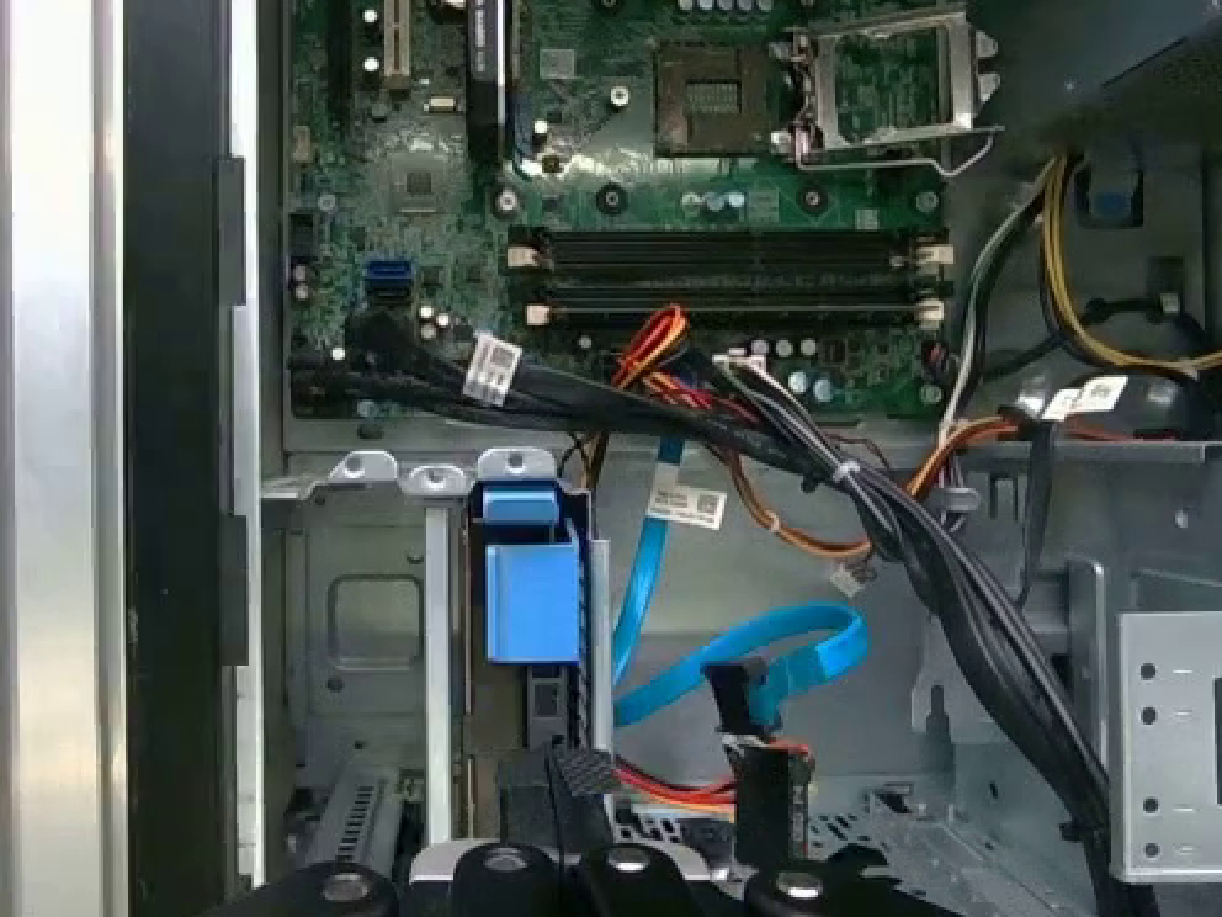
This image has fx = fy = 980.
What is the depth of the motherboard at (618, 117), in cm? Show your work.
Actual size ≈ 24.2 cm
Edge pixels: (291, 117), (969, 117)
Size in the image = 969 − 291 = 678 px
Distance from the camera = focal length × actual size ÷ size in the image = 980 × 24.2 ÷ 678 = 35.0 cm
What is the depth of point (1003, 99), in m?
0.34
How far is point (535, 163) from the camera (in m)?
0.36
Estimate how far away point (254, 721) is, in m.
0.21
